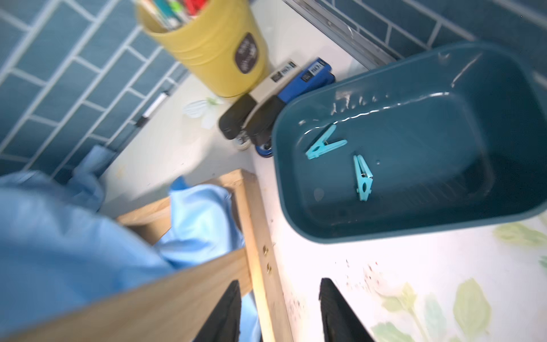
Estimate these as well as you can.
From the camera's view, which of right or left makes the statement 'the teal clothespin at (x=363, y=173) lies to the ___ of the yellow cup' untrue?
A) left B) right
A
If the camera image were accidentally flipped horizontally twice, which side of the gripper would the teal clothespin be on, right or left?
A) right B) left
A
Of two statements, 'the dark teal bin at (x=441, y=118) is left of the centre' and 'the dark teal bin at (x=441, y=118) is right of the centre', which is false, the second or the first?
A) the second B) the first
B
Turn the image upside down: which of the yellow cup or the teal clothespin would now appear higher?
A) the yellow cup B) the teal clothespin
B
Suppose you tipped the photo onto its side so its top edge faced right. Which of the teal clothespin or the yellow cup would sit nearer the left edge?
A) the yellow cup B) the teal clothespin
B
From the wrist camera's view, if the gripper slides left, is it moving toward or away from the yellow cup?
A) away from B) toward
B
